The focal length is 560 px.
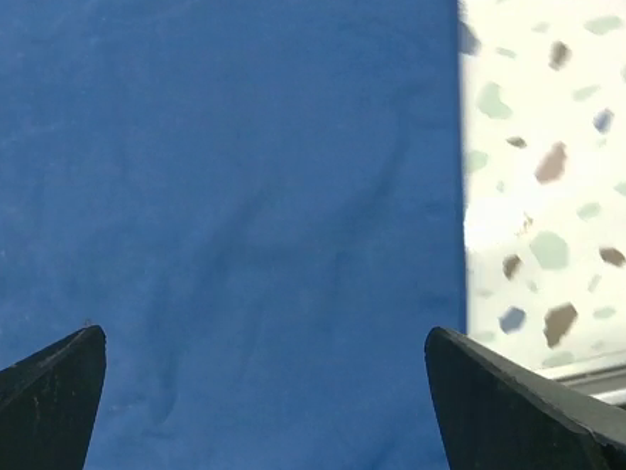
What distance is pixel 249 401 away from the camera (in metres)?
0.331

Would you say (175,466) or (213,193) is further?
(175,466)

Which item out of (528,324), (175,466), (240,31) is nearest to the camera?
(240,31)

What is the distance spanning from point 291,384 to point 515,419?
24.2cm

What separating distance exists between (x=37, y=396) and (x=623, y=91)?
0.981 feet

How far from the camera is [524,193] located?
0.996 ft

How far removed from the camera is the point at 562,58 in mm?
290

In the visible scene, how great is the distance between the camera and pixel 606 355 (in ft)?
1.043

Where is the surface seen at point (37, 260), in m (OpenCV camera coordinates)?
(-0.164, 0.015, 0.320)

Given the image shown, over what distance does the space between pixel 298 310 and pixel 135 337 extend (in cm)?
10.1

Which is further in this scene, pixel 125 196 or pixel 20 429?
pixel 125 196

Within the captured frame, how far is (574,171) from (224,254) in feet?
0.623

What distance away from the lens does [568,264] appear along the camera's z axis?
0.310 m

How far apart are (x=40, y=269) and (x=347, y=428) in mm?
206

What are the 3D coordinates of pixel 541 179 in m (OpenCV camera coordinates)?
(0.118, -0.028, 0.302)

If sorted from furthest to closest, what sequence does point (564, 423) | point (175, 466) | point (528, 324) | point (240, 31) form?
point (175, 466) → point (528, 324) → point (240, 31) → point (564, 423)

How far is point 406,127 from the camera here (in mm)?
297

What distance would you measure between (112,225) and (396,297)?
0.166m

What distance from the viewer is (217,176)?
306mm

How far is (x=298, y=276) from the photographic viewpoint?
31.5 cm

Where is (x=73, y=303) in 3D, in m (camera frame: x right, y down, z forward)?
(-0.145, 0.041, 0.325)

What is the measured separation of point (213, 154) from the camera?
0.304 meters
